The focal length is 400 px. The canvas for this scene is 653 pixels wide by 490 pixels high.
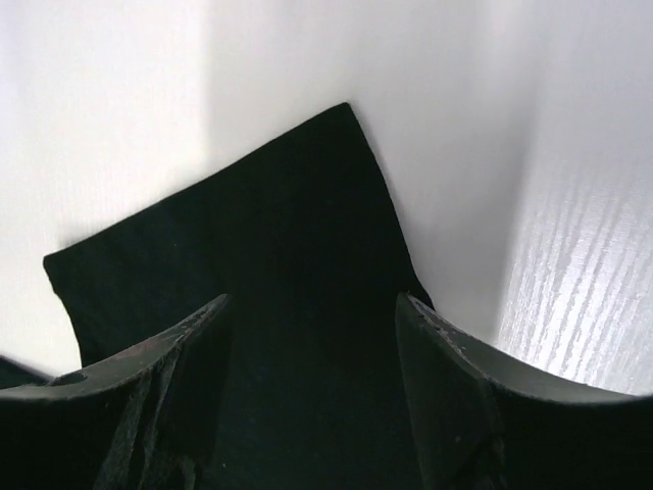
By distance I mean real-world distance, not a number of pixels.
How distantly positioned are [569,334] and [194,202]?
0.155 metres

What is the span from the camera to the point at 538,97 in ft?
0.402

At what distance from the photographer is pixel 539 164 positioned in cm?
12.7

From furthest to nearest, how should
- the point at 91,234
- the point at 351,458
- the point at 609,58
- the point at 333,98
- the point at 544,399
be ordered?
the point at 91,234, the point at 351,458, the point at 333,98, the point at 609,58, the point at 544,399

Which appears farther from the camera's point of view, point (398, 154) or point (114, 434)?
point (398, 154)

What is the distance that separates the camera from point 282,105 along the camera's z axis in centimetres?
15.2

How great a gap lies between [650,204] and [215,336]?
0.448 feet

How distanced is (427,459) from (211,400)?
6.3cm

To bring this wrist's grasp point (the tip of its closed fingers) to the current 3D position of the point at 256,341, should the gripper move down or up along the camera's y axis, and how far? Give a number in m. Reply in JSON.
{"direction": "down", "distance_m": 0.022}

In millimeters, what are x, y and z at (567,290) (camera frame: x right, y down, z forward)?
(81, 14, 132)

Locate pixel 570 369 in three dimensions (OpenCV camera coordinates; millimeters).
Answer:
(85, 42, 138)

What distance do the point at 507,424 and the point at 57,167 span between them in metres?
0.226

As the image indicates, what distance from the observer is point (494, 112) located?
0.419 feet

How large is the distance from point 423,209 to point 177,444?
0.104 m

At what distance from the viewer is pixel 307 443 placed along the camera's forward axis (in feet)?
0.608

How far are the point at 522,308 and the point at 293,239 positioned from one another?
8.9 centimetres

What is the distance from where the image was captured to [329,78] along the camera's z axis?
14.3cm

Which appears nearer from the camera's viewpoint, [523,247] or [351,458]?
[523,247]

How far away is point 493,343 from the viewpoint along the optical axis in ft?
0.477

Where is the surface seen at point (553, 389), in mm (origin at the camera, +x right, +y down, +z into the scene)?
(38, 24, 67)

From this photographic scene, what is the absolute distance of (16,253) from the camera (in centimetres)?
22.8

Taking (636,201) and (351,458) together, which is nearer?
(636,201)

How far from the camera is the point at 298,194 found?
0.156 m

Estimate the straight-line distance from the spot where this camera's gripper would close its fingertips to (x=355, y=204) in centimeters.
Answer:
3.9

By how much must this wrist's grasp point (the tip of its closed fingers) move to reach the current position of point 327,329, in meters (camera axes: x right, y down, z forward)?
(0.004, 0.014, 0.018)

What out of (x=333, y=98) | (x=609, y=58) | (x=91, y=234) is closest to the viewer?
(x=609, y=58)

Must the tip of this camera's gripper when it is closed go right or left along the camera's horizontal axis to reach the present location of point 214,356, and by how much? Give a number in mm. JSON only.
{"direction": "left", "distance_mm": 30}
